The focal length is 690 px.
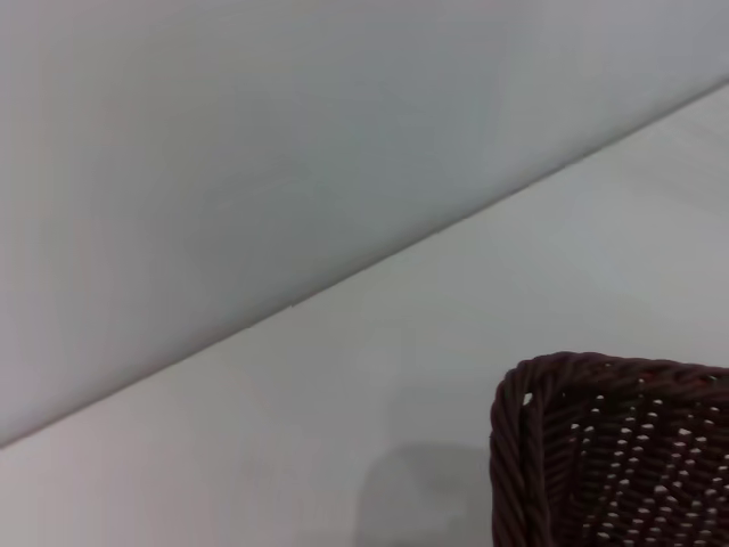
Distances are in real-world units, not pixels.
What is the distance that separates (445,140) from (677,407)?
22.4 centimetres

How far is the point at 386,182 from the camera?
41.2cm

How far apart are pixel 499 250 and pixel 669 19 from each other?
0.23m

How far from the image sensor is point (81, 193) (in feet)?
0.90

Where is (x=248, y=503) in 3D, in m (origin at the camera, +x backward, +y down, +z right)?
(-0.305, 0.099, -0.047)

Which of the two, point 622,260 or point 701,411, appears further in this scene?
point 622,260

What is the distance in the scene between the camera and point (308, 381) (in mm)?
359

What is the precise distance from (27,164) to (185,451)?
0.14 m

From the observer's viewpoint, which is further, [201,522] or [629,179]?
[629,179]

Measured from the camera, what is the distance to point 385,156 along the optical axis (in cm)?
39.5

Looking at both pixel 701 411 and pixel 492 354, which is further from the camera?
pixel 492 354

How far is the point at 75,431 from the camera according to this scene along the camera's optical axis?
12.62 inches

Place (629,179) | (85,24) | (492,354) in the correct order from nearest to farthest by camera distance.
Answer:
(85,24) → (492,354) → (629,179)

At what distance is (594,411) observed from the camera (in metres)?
0.26

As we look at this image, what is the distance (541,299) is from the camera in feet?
1.41

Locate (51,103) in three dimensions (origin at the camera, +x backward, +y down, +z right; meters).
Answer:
(-0.243, -0.060, -0.106)

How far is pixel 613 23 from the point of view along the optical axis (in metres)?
0.47

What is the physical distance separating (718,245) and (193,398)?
37.9 cm

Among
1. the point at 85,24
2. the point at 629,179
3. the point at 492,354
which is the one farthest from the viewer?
the point at 629,179

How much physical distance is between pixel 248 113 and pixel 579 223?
0.28m

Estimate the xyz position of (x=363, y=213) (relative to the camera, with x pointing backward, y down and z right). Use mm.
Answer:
(-415, -38, 4)

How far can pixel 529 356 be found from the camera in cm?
39.2

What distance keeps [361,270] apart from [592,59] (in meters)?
0.22
